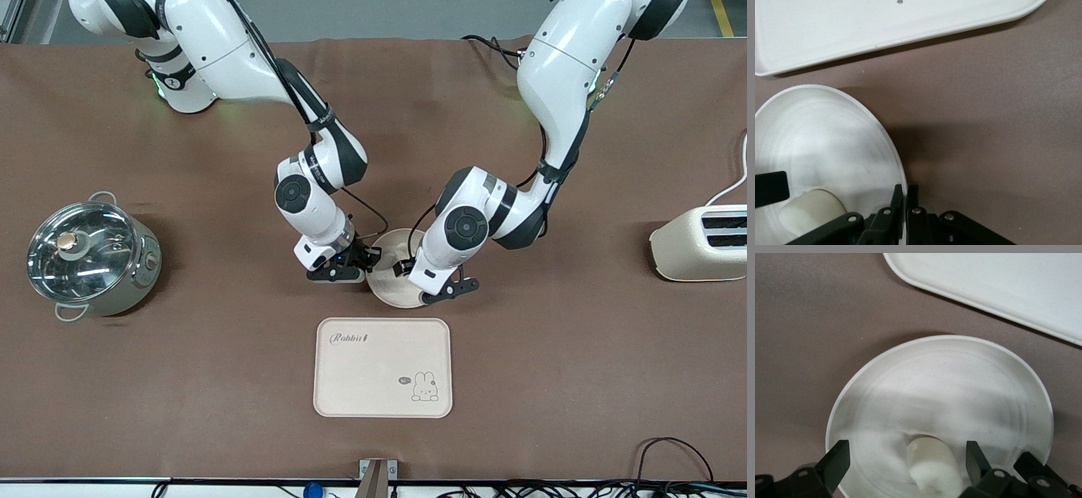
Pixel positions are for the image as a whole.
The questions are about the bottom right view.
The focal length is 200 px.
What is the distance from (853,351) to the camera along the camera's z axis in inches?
6.56

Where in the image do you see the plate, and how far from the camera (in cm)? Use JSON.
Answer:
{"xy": [1000, 385], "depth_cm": 18.2}

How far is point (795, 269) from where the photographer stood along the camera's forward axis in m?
0.15

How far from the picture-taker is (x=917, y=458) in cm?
17.3

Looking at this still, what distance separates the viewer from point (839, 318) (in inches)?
6.22

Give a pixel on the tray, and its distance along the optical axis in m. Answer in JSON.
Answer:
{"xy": [996, 283], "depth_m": 0.154}

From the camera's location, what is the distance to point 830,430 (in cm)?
15.9

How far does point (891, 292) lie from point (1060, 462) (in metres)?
0.25

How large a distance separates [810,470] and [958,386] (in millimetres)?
128

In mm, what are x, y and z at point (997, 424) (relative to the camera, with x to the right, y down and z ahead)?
(78, 47, 197)

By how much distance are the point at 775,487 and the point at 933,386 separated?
0.13 metres

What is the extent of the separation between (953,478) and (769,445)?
17.5cm

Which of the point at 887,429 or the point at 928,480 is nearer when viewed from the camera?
the point at 928,480

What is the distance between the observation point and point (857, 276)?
0.15m

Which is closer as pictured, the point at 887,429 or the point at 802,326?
the point at 802,326

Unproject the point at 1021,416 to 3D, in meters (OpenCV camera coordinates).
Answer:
(0.100, 0.039, 0.195)

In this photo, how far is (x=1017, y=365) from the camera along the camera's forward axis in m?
0.17

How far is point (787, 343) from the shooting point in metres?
0.16

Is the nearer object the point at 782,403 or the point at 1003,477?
the point at 1003,477
